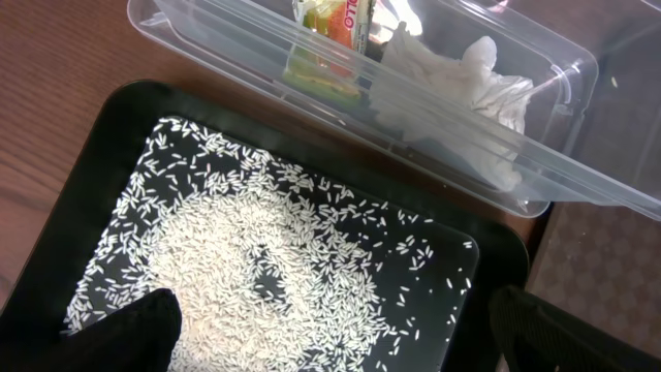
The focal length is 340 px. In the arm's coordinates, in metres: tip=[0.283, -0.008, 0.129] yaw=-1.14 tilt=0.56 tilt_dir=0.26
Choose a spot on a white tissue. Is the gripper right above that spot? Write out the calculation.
White tissue: pixel (462, 81)
Going straight down, the gripper lands at: (309, 255)
Gap right in the image: about 0.094 m
Gap up in the image: about 0.113 m
Image right, in the arm's axes = (cos(yaw), sin(yaw)) = (cos(-1.14), sin(-1.14)) = (0.418, -0.909)
Image up, in the arm's axes = (-sin(yaw), cos(yaw)) = (0.909, 0.418)
Move = gap right * image right + gap up * image up = 0.094 * (0.418, -0.909) + 0.113 * (0.909, 0.418) = (0.142, -0.038) m
Goal = tip + move = (0.283, -0.008) + (0.142, -0.038) = (0.425, -0.046) m
Distance to move = sqrt(0.142^2 + (-0.038)^2) = 0.147 m
Lined up (within 0.02 m)? 0.147 >= 0.02, so no
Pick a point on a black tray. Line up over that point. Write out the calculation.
Black tray: pixel (146, 101)
Going straight down, the gripper lands at: (309, 255)
Gap right in the image: about -0.105 m
Gap up in the image: about 0.097 m
Image right, in the arm's axes = (cos(yaw), sin(yaw)) = (cos(-1.14), sin(-1.14)) = (0.418, -0.909)
Image up, in the arm's axes = (-sin(yaw), cos(yaw)) = (0.909, 0.418)
Move = gap right * image right + gap up * image up = -0.105 * (0.418, -0.909) + 0.097 * (0.909, 0.418) = (0.044, 0.136) m
Goal = tip + move = (0.283, -0.008) + (0.044, 0.136) = (0.327, 0.128) m
Distance to move = sqrt(0.044^2 + 0.136^2) = 0.143 m
Lined up already (within 0.02 m)? 0.143 >= 0.02, so no
